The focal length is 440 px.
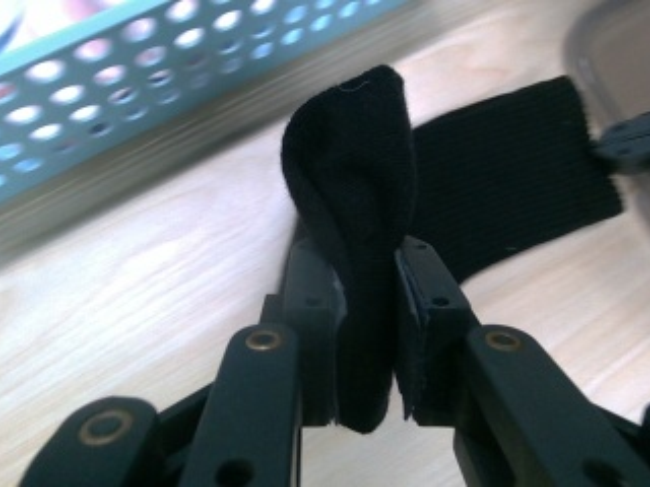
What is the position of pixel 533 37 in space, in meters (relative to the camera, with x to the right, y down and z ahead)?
(0.112, -0.111, 0.238)

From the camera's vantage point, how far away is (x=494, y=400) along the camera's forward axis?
61 mm

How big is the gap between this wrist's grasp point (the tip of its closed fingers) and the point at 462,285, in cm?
11.5

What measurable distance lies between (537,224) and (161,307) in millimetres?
179

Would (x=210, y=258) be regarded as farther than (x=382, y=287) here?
Yes

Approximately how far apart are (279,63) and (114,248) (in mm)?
114

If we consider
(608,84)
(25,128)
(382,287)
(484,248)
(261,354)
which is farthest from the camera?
(608,84)

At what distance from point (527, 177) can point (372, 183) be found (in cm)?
15.0

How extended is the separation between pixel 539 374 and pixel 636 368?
204mm

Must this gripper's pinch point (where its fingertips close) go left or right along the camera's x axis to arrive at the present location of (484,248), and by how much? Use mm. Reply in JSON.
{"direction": "right", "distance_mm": 68}

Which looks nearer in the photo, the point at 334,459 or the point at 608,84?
the point at 334,459

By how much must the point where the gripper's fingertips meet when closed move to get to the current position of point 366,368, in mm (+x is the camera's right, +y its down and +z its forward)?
(1, 19, -21)

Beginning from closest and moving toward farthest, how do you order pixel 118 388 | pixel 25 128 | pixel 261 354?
pixel 261 354 < pixel 25 128 < pixel 118 388

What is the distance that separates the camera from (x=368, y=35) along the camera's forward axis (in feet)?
0.73

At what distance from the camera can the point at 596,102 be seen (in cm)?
23.8

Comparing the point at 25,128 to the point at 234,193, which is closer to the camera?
the point at 25,128

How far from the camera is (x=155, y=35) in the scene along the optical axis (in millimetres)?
141

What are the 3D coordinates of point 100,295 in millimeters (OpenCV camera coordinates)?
(-96, 22, 186)

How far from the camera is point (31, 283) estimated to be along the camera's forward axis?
182 mm

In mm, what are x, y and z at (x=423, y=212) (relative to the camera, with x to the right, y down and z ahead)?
(46, -15, 206)

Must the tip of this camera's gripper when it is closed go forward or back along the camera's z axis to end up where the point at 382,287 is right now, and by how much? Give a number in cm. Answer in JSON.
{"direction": "back", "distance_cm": 2.0}

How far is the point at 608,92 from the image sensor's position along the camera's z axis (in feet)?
0.79

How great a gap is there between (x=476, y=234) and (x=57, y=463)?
0.626 feet

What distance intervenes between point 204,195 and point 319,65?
0.09 metres

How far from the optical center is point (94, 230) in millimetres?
189

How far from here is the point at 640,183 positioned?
0.23m

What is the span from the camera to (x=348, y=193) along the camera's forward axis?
94mm
